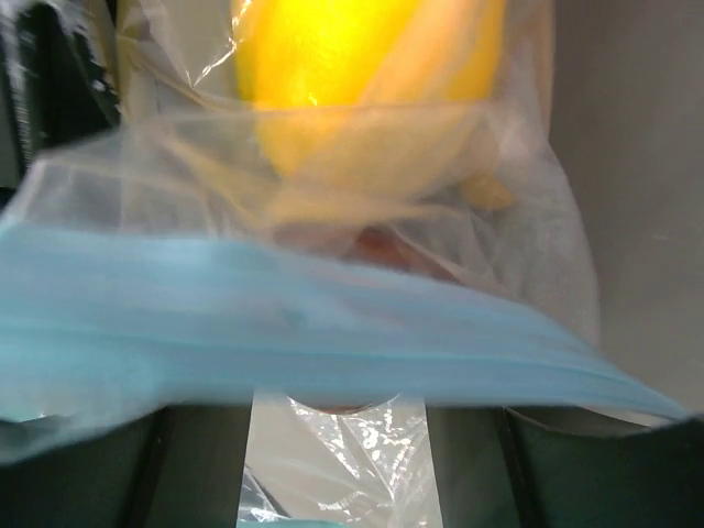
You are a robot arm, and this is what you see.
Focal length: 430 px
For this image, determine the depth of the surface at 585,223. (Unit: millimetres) 131 millimetres.
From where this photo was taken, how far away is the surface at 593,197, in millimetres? 128 millimetres.
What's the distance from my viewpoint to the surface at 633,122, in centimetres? 11.9 centimetres.
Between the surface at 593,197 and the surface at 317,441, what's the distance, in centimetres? 16.5 centimetres.
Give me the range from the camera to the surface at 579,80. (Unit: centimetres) 12.2 centimetres.
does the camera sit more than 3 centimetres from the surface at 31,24 Yes.
